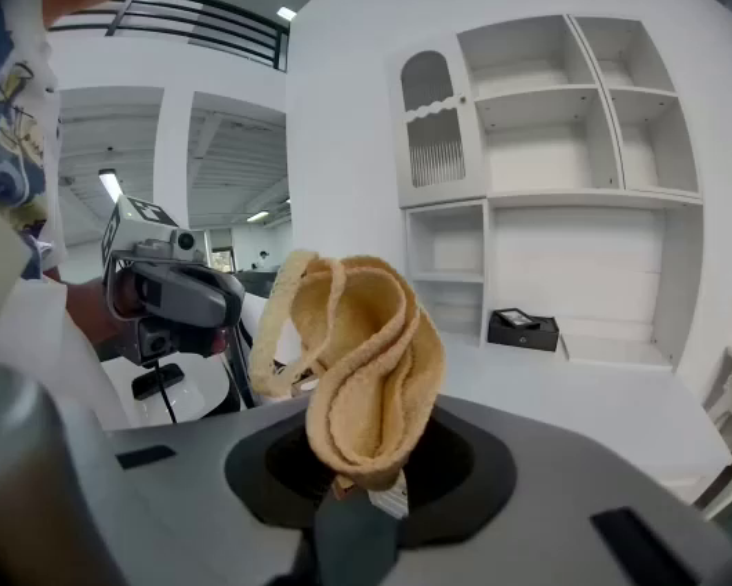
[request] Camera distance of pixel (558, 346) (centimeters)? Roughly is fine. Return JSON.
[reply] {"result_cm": 58}
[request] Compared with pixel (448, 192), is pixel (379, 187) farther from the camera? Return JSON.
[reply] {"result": true}
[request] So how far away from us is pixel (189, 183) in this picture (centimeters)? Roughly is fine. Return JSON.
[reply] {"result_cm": 213}
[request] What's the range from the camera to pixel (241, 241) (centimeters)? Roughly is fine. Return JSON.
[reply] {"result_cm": 456}
